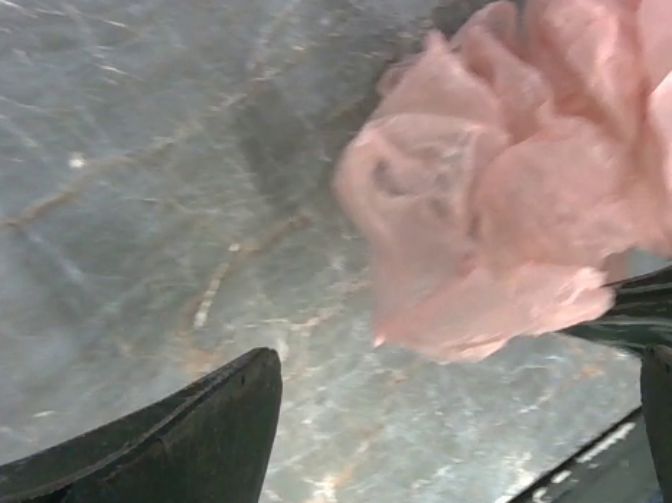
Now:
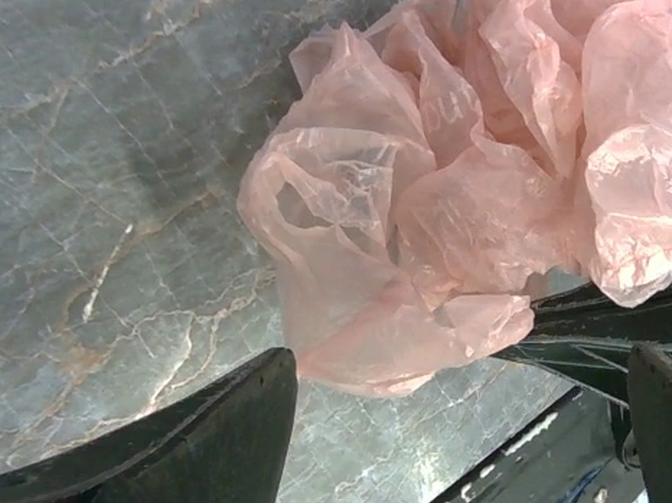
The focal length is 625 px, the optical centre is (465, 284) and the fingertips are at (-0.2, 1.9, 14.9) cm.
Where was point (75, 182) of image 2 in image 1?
[191, 209]
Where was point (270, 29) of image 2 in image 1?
[354, 68]
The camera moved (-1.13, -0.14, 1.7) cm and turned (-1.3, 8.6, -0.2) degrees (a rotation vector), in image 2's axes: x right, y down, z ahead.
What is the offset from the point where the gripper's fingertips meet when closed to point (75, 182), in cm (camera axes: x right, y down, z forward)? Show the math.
Match in image 1: (191, 209)
Lens distortion: small
With the camera's turn undone = (191, 209) rotated by (1.3, -8.6, 0.2) degrees = (70, 186)
Disparity in x = 70 - 75 = -5 px, too small to triangulate
Depth by eye: about 18.4 cm
Right of the camera: about -11.6 cm
Down from the camera: about -3.1 cm
From the fingertips = (right, down, depth) - fingertips = (-11.6, -3.1, 18.4) - (-0.2, 1.9, 14.9) = (-11.4, -5.0, 3.5) cm
Between the fingers? no
